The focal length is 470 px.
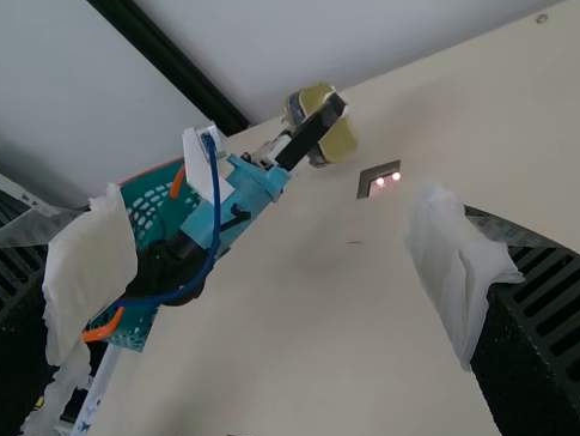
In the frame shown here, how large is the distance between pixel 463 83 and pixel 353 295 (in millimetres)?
328

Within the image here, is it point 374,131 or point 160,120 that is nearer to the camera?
point 374,131

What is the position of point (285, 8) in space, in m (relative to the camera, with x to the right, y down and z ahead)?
(-0.008, -0.336, 0.755)

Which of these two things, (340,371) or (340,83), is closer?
(340,371)

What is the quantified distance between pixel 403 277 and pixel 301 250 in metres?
0.167

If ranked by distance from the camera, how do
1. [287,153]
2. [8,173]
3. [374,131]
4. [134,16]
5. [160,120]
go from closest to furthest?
[287,153] → [374,131] → [134,16] → [160,120] → [8,173]

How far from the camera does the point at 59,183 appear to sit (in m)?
1.393

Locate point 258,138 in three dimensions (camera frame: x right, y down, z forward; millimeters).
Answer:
(-58, -150, 890)

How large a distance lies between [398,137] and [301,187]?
165 millimetres

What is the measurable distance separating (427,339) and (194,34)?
2.153 ft

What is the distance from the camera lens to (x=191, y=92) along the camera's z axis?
0.899m

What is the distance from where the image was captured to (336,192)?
0.670 metres

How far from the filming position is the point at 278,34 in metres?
0.795

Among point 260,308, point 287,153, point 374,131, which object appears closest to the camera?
point 287,153

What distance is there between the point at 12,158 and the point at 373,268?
119.4cm

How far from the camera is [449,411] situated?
414 mm

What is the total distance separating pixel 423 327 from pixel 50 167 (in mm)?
1194

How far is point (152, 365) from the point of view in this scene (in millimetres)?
711

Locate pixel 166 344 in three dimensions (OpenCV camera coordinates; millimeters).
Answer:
(-187, 192, 716)

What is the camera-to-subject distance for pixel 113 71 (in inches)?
37.61

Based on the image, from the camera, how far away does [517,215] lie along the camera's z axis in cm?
48.0

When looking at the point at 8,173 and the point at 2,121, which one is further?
the point at 8,173

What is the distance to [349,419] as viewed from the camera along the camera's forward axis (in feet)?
1.533
